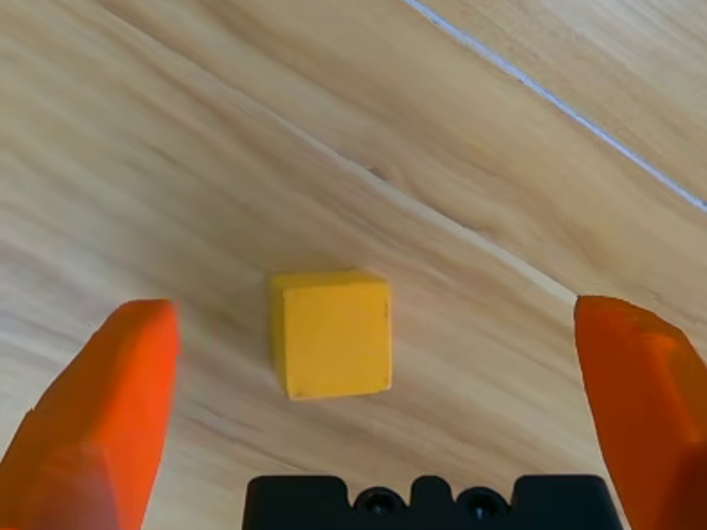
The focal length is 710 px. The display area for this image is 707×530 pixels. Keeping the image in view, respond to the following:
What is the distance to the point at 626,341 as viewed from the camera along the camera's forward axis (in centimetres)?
12.9

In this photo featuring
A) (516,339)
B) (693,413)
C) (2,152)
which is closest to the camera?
(693,413)

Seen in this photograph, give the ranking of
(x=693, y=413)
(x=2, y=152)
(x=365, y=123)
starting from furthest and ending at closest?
1. (x=365, y=123)
2. (x=2, y=152)
3. (x=693, y=413)

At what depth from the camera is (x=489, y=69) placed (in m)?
0.295

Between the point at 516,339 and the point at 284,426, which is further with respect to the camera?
the point at 516,339

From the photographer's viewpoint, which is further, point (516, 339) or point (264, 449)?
point (516, 339)

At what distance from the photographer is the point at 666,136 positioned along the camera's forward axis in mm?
320

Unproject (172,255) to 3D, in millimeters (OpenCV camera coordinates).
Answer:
(-69, -4, 270)

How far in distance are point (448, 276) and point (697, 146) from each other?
134mm

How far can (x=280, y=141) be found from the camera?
0.276m

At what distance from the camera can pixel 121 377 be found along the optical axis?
0.114 m

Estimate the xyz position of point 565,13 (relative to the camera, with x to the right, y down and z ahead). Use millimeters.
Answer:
(90, -106, 301)

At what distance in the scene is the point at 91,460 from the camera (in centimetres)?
10.0

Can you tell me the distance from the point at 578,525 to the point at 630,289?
0.881 feet

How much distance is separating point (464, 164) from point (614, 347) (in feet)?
0.568

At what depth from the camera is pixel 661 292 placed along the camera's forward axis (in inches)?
12.92

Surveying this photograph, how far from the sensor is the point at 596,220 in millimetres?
315

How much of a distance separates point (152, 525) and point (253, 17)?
20.3cm

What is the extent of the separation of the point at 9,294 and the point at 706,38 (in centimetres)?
31.3

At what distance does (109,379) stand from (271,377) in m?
0.175

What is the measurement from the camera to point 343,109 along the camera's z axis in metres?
0.281

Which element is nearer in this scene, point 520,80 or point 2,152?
point 2,152

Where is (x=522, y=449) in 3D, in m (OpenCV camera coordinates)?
(0.076, 0.084, 0.318)
